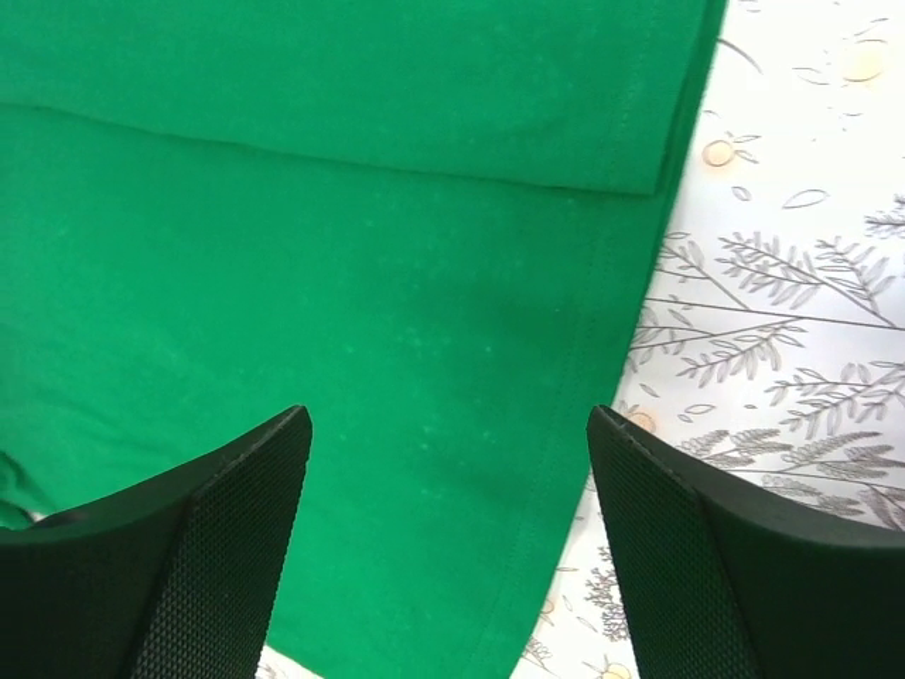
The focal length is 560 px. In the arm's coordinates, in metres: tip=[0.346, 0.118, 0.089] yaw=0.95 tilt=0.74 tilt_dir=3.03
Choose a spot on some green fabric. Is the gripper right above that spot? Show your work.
Green fabric: pixel (393, 258)
Spot straight below the gripper: (529, 352)
Offset right in the image: about -0.057 m
Offset up in the image: about 0.034 m
Image right, in the arm's axes = (cos(yaw), sin(yaw)) = (cos(0.95), sin(0.95)) = (0.582, 0.813)
Image up, in the arm's axes = (-sin(yaw), cos(yaw)) = (-0.813, 0.582)
Move = offset right * image right + offset up * image up = -0.057 * (0.582, 0.813) + 0.034 * (-0.813, 0.582) = (-0.061, -0.027) m
New position = tip + move = (0.346, 0.118) + (-0.061, -0.027) = (0.285, 0.091) m
Distance to move = sqrt((-0.061)^2 + (-0.027)^2) = 0.067 m
Lined up (within 0.02 m)? 0.067 >= 0.02, so no
